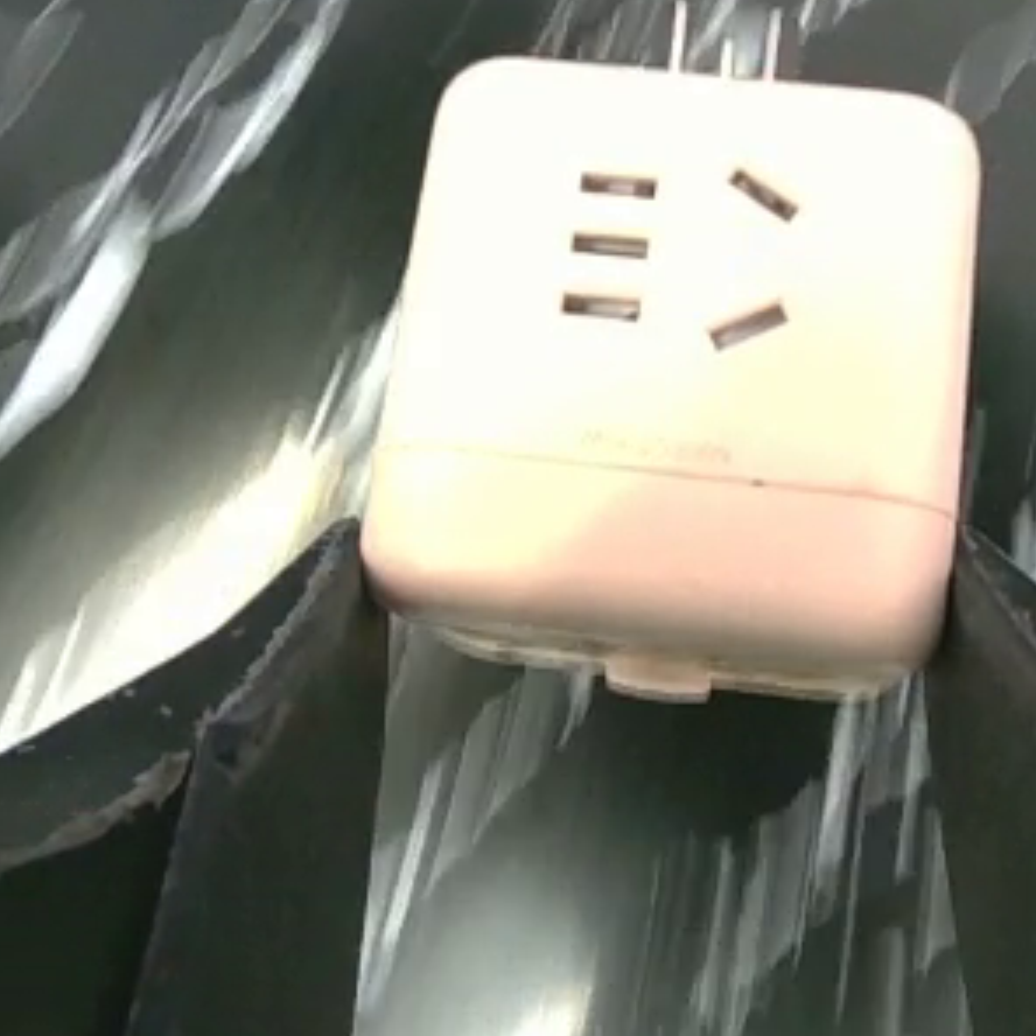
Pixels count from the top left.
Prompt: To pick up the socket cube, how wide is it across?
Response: Around 0.054 m across.

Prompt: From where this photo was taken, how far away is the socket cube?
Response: 0.128 m or so.

